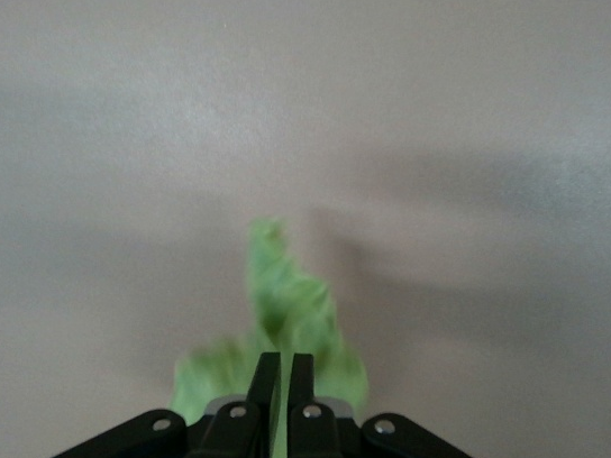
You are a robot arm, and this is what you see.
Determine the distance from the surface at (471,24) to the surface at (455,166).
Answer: roughly 0.084 metres
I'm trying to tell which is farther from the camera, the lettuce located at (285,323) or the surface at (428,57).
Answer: the surface at (428,57)
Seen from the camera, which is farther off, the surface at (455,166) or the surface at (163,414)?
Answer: the surface at (455,166)
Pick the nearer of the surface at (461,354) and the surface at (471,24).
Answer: the surface at (471,24)
